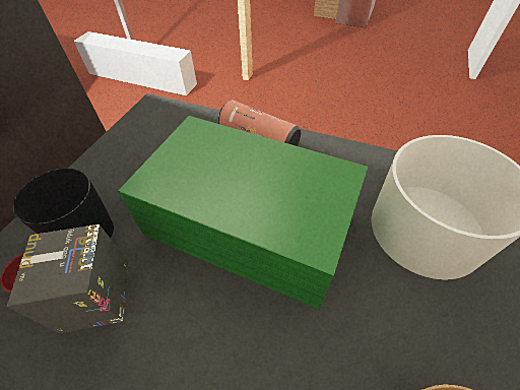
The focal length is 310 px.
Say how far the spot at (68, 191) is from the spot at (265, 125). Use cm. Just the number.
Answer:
29
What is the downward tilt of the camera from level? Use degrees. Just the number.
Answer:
51
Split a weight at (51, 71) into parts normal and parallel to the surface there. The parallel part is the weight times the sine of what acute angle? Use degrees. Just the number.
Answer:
90
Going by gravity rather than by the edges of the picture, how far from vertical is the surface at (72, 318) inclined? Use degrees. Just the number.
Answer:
0
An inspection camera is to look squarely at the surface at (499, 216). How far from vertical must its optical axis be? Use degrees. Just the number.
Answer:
89
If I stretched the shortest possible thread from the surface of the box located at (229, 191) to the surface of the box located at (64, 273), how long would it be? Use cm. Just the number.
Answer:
4
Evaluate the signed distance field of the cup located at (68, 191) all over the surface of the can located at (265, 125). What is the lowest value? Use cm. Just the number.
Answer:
22
